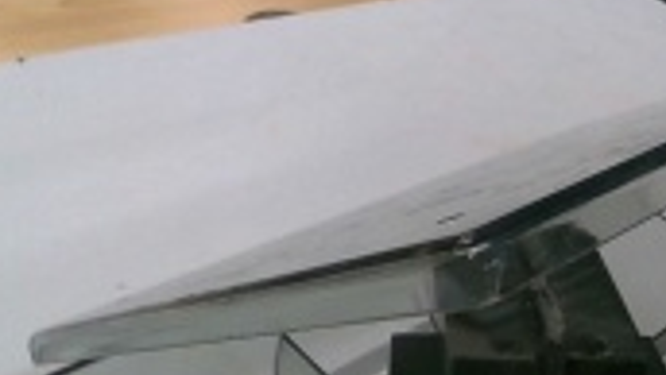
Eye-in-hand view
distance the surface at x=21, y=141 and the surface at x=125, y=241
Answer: around 63mm
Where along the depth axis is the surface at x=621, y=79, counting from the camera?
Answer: around 437mm
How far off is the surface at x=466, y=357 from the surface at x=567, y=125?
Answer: around 325mm
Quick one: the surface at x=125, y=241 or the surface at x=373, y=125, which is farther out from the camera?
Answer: the surface at x=373, y=125
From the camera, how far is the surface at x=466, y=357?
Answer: around 81mm
